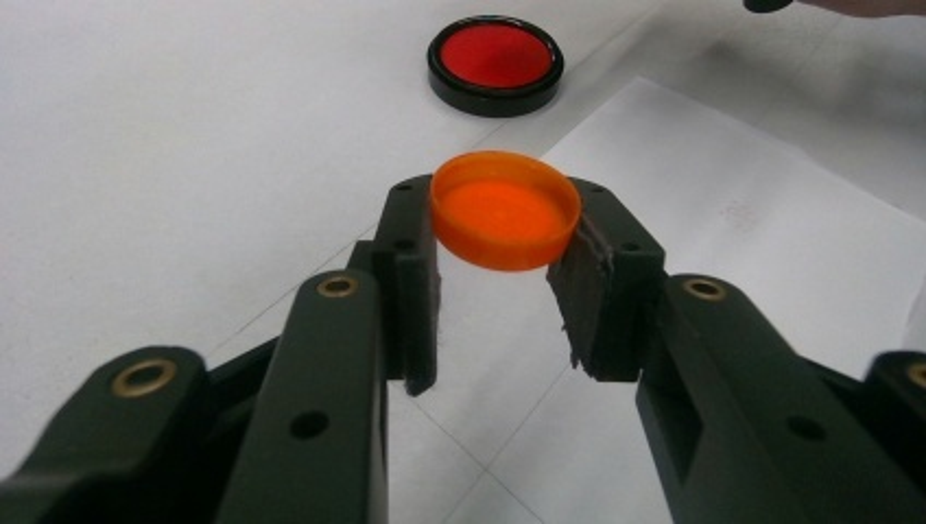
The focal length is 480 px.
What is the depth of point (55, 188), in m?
0.195
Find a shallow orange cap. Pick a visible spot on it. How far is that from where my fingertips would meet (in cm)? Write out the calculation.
Where the fingertips would meet: at (484, 241), depth ≈ 10.8 cm
Shallow orange cap: at (507, 223), depth ≈ 10.5 cm
Forward = object depth - fingertip depth = 10.5 - 10.8 = -0.3 cm
Right of the fingertips ≈ 0.5 cm
Down from the fingertips ≈ -0.4 cm
Straight-line distance = √(forward² + right² + down²) = √((-0.3)² + 0.5² + (-0.4)²) = 0.7 cm
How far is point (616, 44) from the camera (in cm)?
26.9
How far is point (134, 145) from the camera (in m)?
0.212
